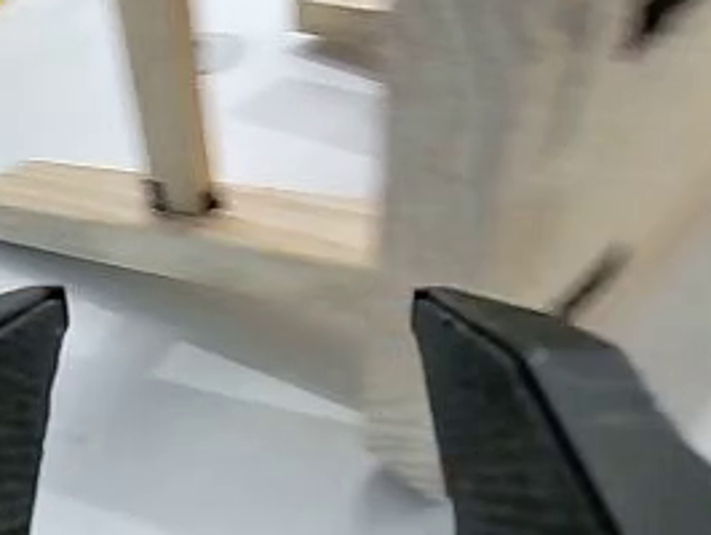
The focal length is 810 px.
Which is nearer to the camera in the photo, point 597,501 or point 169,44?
point 597,501

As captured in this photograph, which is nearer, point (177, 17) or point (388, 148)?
point (388, 148)

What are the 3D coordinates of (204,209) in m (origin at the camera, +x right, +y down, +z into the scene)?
(-0.050, -0.019, 0.263)

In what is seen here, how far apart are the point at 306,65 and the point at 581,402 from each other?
14.37 inches

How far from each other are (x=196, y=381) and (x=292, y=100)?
0.186 meters

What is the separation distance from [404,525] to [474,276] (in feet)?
0.254

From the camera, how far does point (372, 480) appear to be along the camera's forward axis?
20.5cm

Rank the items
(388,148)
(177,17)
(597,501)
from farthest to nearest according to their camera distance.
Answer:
1. (177,17)
2. (388,148)
3. (597,501)

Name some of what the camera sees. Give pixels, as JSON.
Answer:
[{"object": "stool", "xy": [637, 12]}]

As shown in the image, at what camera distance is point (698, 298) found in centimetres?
25.0

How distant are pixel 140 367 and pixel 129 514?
0.054m

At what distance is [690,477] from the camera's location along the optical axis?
65mm

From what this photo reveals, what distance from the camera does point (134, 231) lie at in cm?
26.6

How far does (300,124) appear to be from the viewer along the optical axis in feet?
1.187

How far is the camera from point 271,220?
0.845ft

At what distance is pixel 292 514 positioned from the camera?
19.8 cm

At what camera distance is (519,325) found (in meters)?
0.083

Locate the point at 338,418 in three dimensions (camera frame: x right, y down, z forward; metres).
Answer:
(-0.005, 0.041, 0.222)
